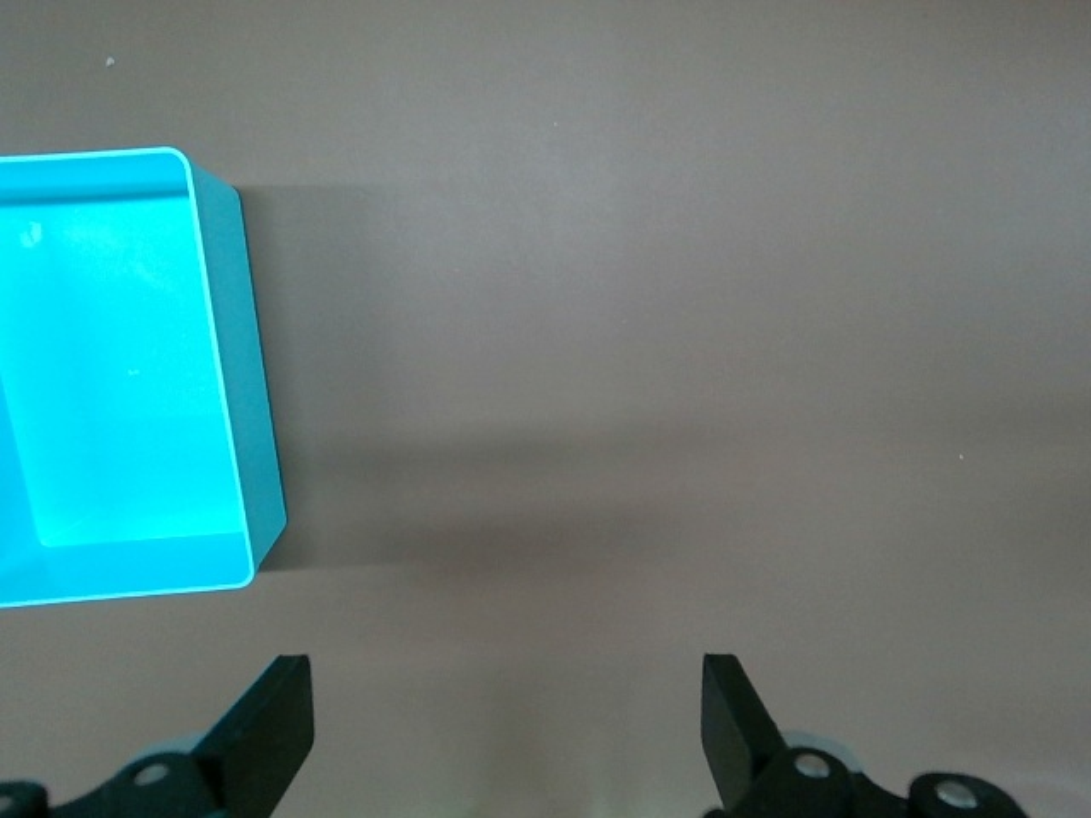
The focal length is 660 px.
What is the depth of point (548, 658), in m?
0.633
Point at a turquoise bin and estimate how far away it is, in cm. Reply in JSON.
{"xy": [142, 476], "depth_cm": 58.7}
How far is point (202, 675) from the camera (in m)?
0.624
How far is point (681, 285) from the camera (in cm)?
56.9
